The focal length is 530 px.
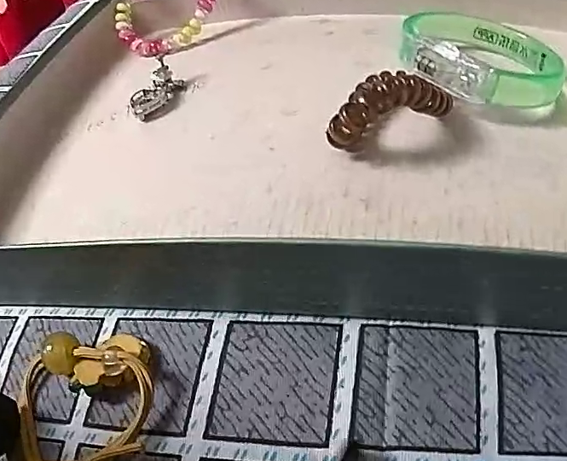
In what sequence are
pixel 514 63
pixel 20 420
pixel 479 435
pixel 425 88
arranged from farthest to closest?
1. pixel 514 63
2. pixel 425 88
3. pixel 20 420
4. pixel 479 435

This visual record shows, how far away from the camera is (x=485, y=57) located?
23.5 centimetres

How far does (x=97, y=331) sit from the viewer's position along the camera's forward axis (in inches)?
6.45

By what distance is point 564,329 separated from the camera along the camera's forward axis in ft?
0.444

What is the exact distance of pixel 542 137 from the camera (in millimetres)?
193

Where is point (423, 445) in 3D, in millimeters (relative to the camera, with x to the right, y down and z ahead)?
(35, 53, 120)

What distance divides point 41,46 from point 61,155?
17.5 cm

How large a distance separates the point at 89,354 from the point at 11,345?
44 millimetres

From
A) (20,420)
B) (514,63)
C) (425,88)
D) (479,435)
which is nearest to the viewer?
(479,435)

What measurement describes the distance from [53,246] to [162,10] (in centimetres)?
21.1

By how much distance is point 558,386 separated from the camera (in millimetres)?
124

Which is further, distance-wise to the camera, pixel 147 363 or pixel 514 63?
pixel 514 63

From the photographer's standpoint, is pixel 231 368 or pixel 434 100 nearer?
pixel 231 368

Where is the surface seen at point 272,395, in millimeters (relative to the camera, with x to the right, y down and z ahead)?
(-3, 44, 137)

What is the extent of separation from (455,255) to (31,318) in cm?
14.5

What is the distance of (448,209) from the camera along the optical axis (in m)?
0.170

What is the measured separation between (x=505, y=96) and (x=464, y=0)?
0.353 feet

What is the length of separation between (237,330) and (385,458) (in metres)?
0.058

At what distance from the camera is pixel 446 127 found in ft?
0.657

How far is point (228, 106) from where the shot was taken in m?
0.231

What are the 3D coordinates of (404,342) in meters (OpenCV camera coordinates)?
(0.034, 0.031, 0.142)

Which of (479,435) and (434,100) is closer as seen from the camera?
(479,435)

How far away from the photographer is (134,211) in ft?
0.638
